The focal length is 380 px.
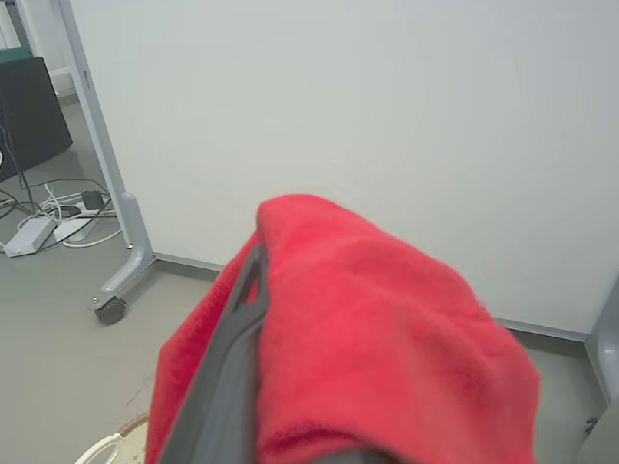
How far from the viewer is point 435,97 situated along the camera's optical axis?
1.781ft

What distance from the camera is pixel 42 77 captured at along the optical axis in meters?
1.66

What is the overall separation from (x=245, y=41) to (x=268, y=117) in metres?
0.12

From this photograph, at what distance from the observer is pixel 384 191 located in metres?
0.64

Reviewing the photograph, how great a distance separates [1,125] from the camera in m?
1.39

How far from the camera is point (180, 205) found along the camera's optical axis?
80.5 centimetres

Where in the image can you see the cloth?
(375,346)

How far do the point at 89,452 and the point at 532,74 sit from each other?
710 mm

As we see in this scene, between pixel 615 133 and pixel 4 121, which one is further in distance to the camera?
pixel 4 121

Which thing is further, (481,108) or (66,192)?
(66,192)

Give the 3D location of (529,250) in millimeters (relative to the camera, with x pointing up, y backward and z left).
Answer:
(-29, -618, -349)

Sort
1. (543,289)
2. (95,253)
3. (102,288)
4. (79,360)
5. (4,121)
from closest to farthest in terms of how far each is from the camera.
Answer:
(543,289) → (79,360) → (102,288) → (95,253) → (4,121)

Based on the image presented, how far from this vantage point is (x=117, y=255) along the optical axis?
1043mm

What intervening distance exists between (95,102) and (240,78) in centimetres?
34.4

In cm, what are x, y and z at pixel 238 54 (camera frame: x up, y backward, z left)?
(28.6, -59.6, 11.4)

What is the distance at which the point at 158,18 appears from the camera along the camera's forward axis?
0.60 m

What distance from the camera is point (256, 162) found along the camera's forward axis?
68.8 centimetres

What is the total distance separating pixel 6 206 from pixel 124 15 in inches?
44.21
